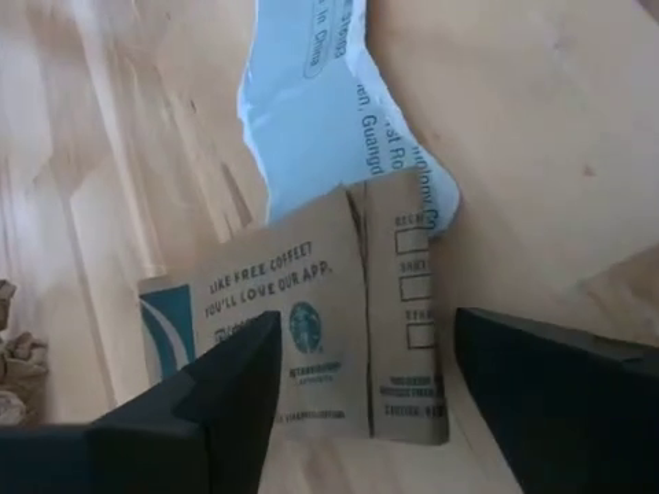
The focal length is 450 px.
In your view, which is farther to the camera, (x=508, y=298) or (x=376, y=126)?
(x=376, y=126)

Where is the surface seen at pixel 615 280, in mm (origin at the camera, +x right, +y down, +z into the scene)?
(60, 7, 94)

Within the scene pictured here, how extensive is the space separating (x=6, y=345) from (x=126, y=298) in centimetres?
9.0

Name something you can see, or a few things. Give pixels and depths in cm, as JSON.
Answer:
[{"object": "flat brown paper sleeve", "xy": [295, 342], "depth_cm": 12.4}]

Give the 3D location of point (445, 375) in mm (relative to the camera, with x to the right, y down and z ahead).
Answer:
(29, 32, 112)

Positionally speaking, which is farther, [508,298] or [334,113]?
[334,113]

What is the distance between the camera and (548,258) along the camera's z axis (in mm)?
101

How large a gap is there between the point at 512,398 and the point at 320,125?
0.095m

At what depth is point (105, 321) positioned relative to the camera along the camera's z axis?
200 millimetres

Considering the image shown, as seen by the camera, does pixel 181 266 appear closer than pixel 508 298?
No

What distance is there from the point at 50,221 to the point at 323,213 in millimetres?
193

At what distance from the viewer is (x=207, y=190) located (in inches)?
6.63

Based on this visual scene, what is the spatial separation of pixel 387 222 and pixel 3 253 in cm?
27.0

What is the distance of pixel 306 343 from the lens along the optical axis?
12.1 cm

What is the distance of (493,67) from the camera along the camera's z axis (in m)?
0.112

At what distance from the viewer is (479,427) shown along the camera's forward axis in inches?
4.17

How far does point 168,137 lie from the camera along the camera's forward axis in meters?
0.185

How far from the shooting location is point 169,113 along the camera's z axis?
7.32 inches
